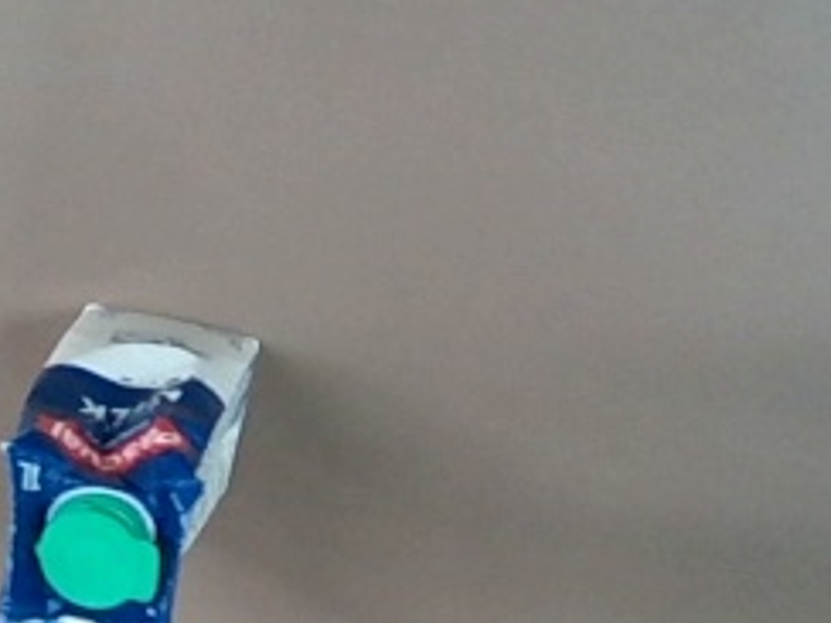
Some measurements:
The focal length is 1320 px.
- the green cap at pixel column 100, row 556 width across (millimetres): 35
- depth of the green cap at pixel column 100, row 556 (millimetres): 373
